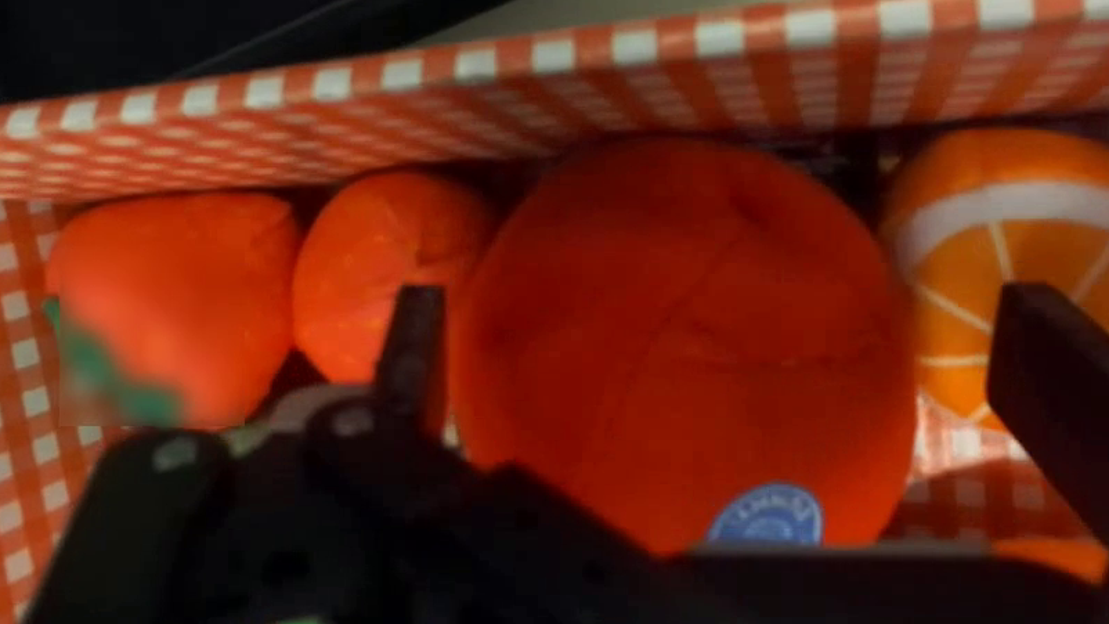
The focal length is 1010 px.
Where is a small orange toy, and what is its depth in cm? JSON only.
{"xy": [379, 267], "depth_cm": 19.1}
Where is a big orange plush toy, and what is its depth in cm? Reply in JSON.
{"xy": [697, 352], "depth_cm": 15.5}
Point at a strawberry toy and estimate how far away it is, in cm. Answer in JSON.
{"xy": [184, 282], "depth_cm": 20.5}
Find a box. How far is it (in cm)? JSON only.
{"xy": [598, 61], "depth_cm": 11.8}
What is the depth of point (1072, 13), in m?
0.103
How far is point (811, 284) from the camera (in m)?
0.158
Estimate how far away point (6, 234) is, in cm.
22.0
